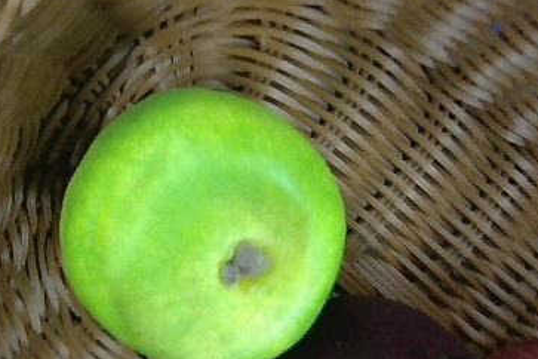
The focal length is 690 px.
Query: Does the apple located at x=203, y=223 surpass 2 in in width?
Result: Yes
